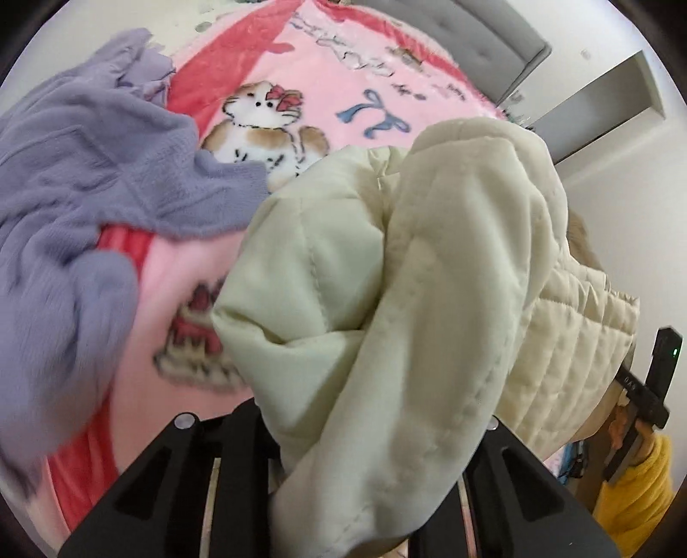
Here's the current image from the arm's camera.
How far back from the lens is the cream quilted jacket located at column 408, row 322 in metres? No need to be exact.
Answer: 0.06 m
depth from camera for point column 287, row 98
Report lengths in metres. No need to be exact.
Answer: 0.34 m
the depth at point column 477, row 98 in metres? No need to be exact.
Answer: 0.85 m
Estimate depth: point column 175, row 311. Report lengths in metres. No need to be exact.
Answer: 0.20 m
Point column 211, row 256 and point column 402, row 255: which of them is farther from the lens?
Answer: Point column 211, row 256
